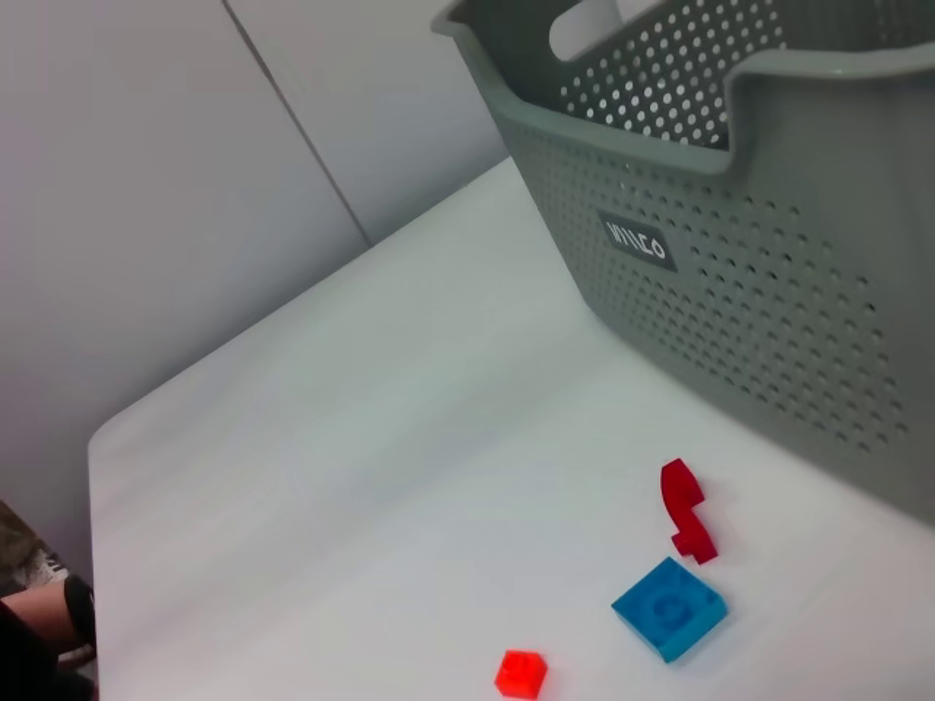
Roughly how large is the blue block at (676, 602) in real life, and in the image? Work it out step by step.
Physical size ≈ 3.1 cm
Edges: (642, 637), (699, 580)
Apparent size = √((699 − 642)² + (637 − 580)²) = 81 px
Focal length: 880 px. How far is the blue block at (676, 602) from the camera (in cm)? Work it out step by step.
Depth = focal length × physical size ÷ apparent size = 880 × 3.1 ÷ 81 = 33.7 cm
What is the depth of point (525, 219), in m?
0.700
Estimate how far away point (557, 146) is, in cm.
40.2
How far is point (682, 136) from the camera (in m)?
0.563
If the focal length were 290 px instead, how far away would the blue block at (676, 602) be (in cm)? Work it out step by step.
Depth = focal length × physical size ÷ apparent size = 290 × 3.1 ÷ 81 = 11.1 cm
